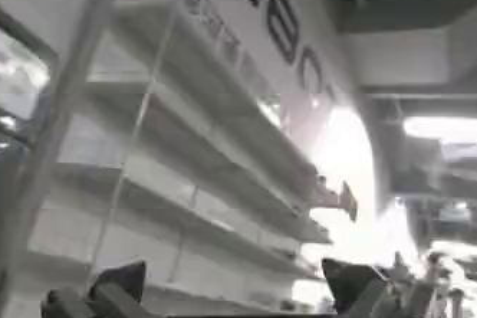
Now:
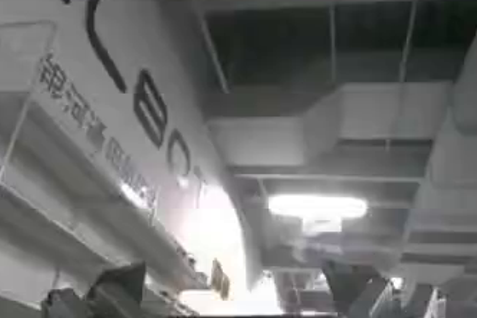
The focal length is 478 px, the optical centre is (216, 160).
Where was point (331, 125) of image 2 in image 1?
out of view
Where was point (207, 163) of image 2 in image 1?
[339, 81]
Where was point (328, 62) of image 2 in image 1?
out of view
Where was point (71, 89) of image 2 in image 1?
[206, 5]
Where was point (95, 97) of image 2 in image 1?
[228, 12]
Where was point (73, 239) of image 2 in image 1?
[214, 148]
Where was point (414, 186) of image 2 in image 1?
out of view
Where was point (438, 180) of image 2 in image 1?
out of view
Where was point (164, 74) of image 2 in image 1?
out of view
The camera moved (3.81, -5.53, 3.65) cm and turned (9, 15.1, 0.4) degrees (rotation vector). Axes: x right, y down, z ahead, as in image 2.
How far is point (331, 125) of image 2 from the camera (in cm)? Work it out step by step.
In image 1: out of view, so can't triangulate
Depth by eye ≈ 574.9 cm
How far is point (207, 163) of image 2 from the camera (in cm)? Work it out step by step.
In image 1: (339, 81)
Lens distortion: small
With the camera's turn undone = (339, 81) rotated by (-9, -15.1, -0.4) degrees = (209, 158)
Disparity in y = 158 − 163 = -5 px, too small to triangulate
Depth by eye ≈ 539.3 cm
